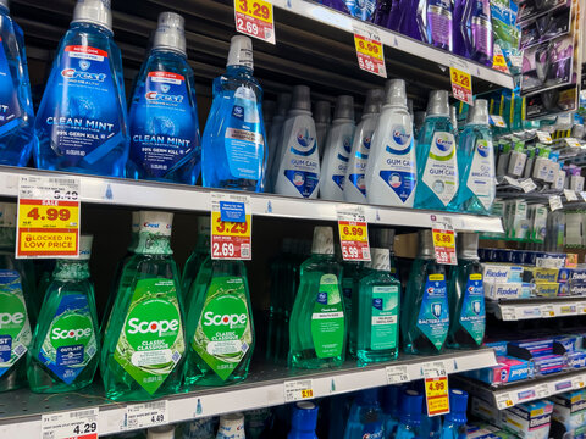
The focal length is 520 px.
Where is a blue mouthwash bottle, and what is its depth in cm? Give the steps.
Location: (165, 111)
Edges: (162, 179), (169, 12)
Apparent span = sqrt((169 - 162)^2 + (179 - 12)^2) = 167 px
True span: about 25.0 cm
Distance from the camera = focal length * true span / apparent span = 520 * 25.0 / 167 = 77.8 cm
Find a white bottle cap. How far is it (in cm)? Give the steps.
Location: (170, 33)
Edges: (167, 12), (172, 49)
Apparent span = sqrt((172 - 167)^2 + (49 - 12)^2) = 37 px
True span: about 5.6 cm
Distance from the camera = focal length * true span / apparent span = 520 * 5.6 / 37 = 78.7 cm
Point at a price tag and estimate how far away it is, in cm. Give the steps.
Location: (48, 217)
Edges: (45, 256), (50, 177)
Apparent span = sqrt((50 - 45)^2 + (256 - 177)^2) = 79 px
True span: about 9.9 cm
Distance from the camera = focal length * true span / apparent span = 520 * 9.9 / 79 = 65.2 cm
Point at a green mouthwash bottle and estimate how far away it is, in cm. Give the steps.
Location: (147, 321)
Edges: (137, 399), (159, 214)
Apparent span = sqrt((159 - 137)^2 + (399 - 214)^2) = 186 px
True span: about 26.4 cm
Distance from the camera = focal length * true span / apparent span = 520 * 26.4 / 186 = 73.8 cm
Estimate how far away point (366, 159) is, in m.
0.996
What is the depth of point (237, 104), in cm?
82.8
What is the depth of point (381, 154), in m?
0.954
